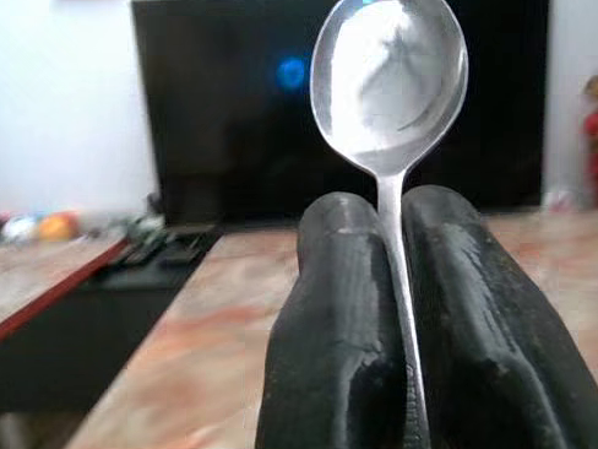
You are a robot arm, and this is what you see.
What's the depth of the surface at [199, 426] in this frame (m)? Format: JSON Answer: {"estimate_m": 0.389}
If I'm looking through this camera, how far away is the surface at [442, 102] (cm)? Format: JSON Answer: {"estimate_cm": 11.7}
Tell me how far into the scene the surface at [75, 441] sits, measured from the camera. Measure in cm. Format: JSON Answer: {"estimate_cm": 38.1}
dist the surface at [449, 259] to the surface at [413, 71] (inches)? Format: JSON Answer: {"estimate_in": 2.5}
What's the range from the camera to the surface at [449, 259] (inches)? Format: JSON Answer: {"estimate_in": 2.7}
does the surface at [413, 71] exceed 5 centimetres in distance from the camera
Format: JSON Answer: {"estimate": true}
